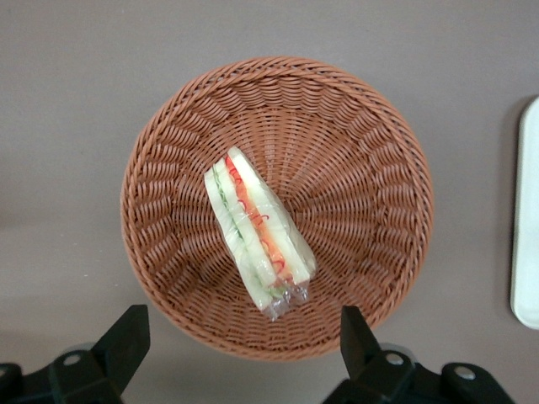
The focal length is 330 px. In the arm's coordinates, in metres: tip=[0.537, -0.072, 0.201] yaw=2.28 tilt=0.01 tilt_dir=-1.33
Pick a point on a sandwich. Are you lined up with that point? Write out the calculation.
Sandwich: pixel (258, 229)
Going straight down, the gripper lands at: (255, 257)
Gap right in the image ≈ 0.002 m
Gap up in the image ≈ 0.018 m
Image right, in the arm's axes = (cos(yaw), sin(yaw)) = (cos(2.28), sin(2.28)) = (-0.651, 0.759)
Image up, in the arm's axes = (-sin(yaw), cos(yaw)) = (-0.759, -0.651)
Move = gap right × image right + gap up × image up = 0.002 × (-0.651, 0.759) + 0.018 × (-0.759, -0.651) = (-0.015, -0.010) m
Goal = tip + move = (0.537, -0.072) + (-0.015, -0.010) = (0.522, -0.082) m
Distance to move = √((-0.015)² + (-0.010)²) = 0.018 m
Lined up (within 0.02 m)? 0.018 < 0.02, so yes
